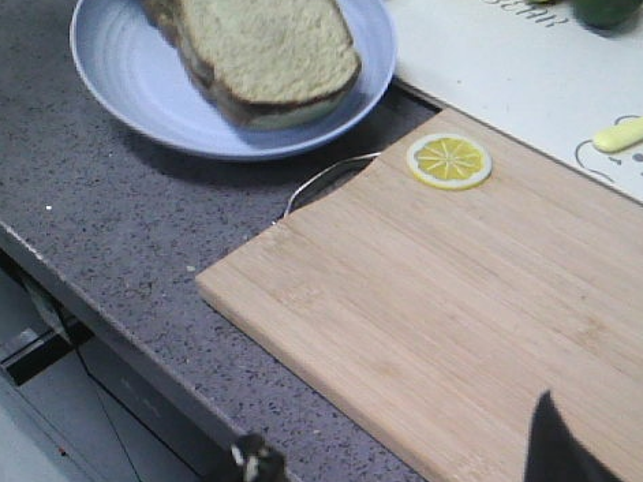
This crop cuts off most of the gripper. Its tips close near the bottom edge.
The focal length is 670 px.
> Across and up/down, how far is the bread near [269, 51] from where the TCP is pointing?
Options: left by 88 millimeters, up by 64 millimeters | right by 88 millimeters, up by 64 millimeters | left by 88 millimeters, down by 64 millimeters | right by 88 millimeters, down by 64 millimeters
left by 88 millimeters, up by 64 millimeters
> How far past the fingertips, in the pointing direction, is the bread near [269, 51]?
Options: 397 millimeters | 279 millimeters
397 millimeters
